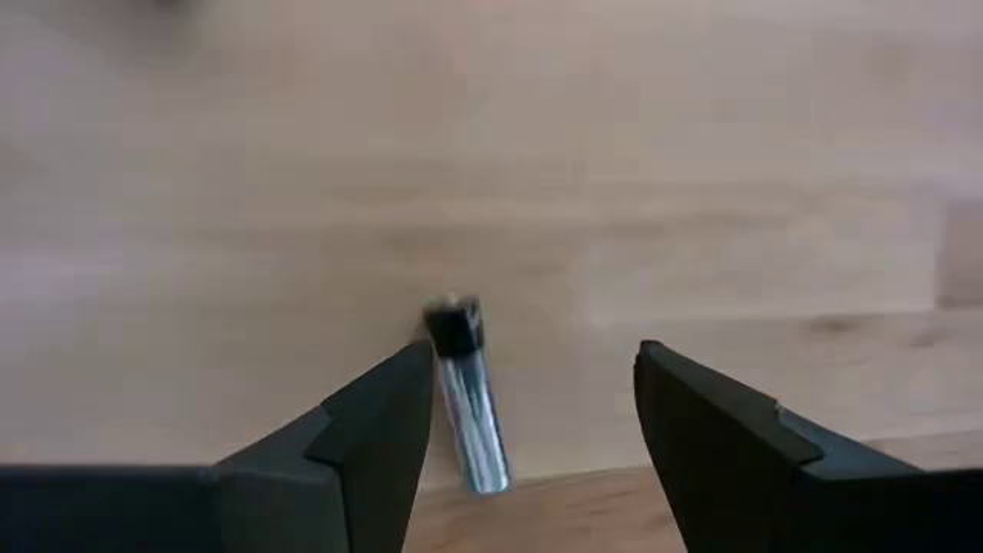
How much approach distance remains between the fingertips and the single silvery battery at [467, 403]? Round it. 0.02 metres
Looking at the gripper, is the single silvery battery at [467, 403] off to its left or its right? left
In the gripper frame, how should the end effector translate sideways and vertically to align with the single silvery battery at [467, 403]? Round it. 0.02 metres to the left / 0.02 metres down
